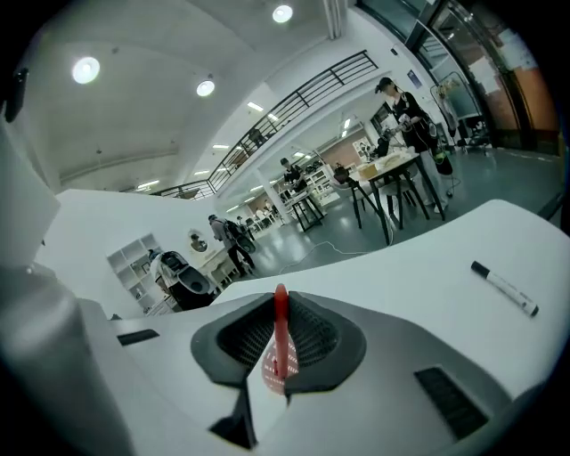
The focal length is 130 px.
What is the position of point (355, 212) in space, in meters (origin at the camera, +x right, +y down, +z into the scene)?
(1.088, -0.187, 1.878)

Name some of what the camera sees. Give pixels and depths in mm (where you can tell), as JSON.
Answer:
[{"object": "black marker", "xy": [506, 289]}, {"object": "red marker", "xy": [280, 331], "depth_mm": 97}, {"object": "holder", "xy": [272, 375]}]

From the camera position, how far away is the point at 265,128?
406.8 cm

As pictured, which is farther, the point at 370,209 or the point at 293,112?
the point at 293,112

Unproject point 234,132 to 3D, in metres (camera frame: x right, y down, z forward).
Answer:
(-2.131, -4.063, 5.042)

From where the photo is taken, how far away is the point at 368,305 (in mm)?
224

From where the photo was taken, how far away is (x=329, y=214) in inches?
130.62

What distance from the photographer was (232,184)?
5.07 meters

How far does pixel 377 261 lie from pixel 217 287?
3.15 m

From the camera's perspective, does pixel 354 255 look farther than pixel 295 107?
No

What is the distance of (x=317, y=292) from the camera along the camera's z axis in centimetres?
34.4

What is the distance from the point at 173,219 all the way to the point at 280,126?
168.87 inches

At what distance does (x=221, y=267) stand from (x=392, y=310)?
10.788 feet

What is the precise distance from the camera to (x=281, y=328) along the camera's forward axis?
0.10 meters

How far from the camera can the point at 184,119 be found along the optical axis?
3443 mm

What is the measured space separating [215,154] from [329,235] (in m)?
6.26

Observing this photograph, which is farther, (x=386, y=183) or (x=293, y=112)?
(x=293, y=112)

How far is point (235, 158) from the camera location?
4.87m
